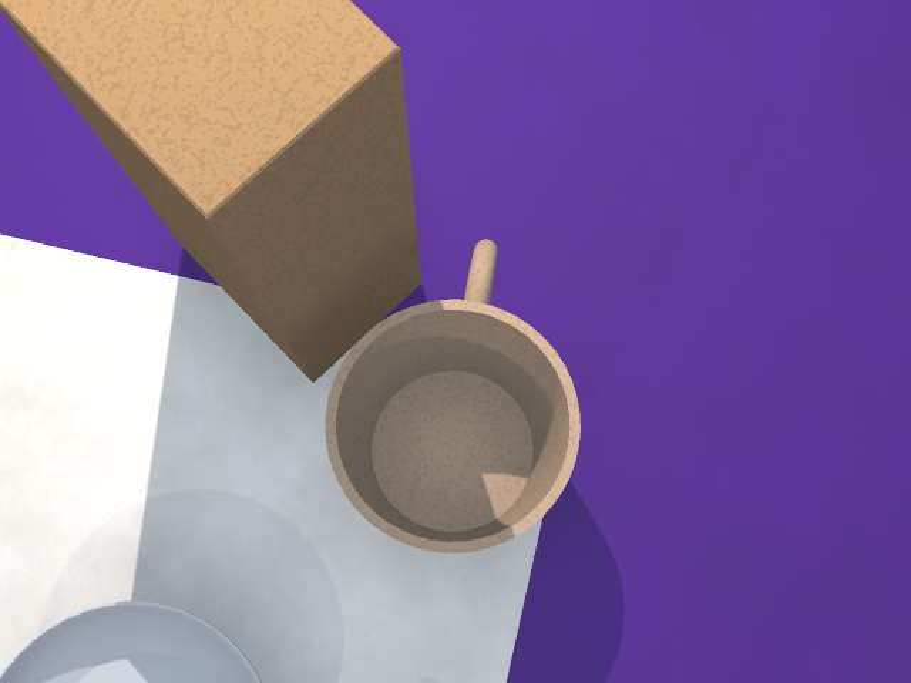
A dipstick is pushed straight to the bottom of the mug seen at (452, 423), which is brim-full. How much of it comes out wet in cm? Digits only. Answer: 8.3
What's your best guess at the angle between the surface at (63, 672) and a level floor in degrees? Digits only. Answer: 35
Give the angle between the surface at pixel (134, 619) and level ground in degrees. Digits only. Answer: 49
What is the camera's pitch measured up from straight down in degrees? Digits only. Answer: 12
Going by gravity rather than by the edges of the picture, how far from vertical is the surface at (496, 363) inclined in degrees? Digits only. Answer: 6
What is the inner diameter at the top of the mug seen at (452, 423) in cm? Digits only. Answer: 8.9
